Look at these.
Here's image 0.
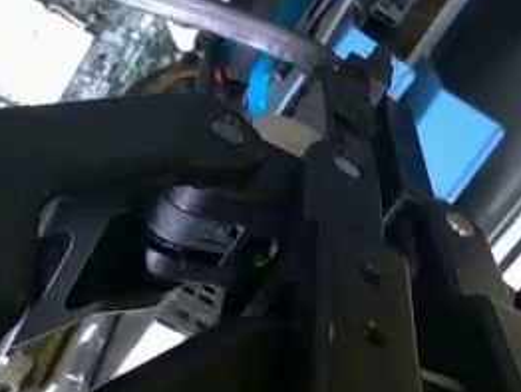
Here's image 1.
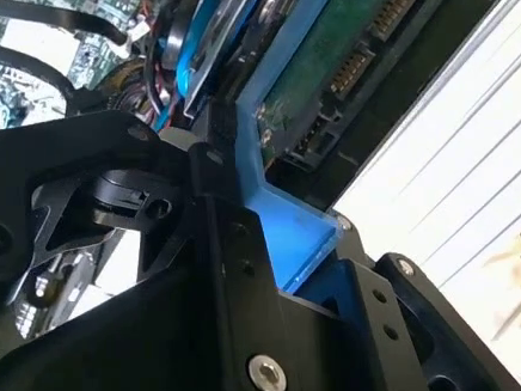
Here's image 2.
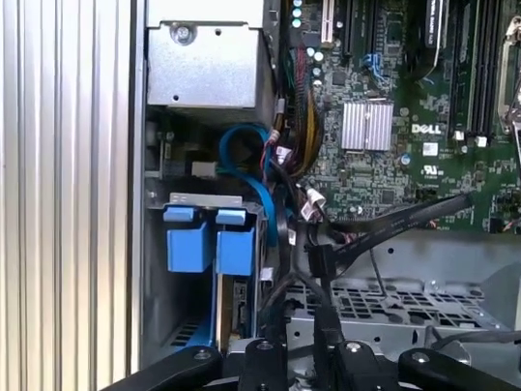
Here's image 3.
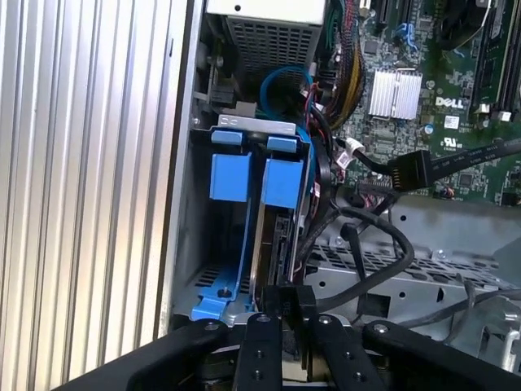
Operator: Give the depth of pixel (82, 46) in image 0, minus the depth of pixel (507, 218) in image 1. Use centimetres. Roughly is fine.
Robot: -11 centimetres
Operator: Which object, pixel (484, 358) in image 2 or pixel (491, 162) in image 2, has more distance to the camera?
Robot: Pixel (491, 162) in image 2
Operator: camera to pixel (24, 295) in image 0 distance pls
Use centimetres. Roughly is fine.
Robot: 7 centimetres
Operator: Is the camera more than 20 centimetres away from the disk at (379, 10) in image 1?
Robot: No
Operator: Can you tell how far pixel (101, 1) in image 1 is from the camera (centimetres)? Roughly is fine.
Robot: 29 centimetres
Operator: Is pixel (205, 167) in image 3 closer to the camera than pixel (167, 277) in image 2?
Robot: Yes
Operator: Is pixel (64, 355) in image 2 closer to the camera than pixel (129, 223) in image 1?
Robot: No
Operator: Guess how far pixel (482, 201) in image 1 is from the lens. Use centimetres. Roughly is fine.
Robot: 43 centimetres
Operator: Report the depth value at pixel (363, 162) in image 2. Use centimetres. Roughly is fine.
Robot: 35 centimetres
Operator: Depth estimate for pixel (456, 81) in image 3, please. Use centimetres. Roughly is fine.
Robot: 30 centimetres
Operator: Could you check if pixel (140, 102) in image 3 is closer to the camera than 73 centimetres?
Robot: Yes
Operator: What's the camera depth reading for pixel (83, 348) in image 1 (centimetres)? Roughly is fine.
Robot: 6 centimetres
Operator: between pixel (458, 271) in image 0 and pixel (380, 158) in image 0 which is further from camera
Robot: Pixel (380, 158) in image 0
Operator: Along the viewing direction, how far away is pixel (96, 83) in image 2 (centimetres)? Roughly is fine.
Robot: 39 centimetres
